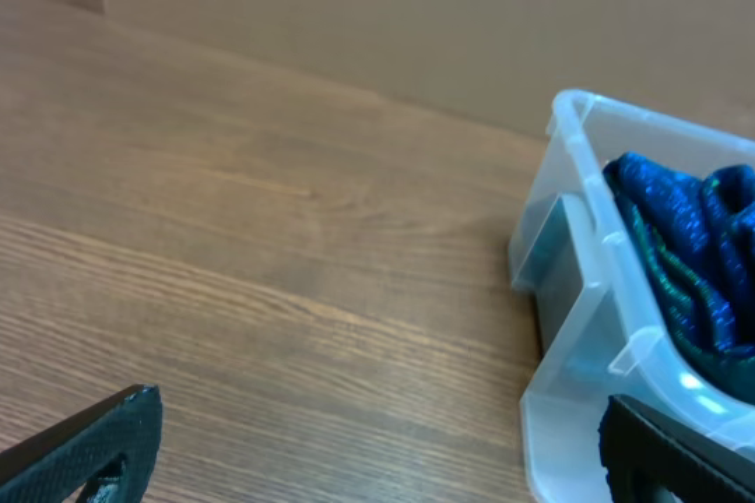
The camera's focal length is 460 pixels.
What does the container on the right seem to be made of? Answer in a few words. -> Translucent plastic
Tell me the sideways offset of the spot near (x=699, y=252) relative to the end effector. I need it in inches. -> 7.3 to the right
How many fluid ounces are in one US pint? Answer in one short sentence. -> One US pint is 16 US fluid ounces.
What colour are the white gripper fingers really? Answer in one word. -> Black
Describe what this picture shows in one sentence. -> A translucent bin holding shiny blue and green fabric sits at the right of a brown wood-grain surface, with two dark gripper fingers at the bottom edges.
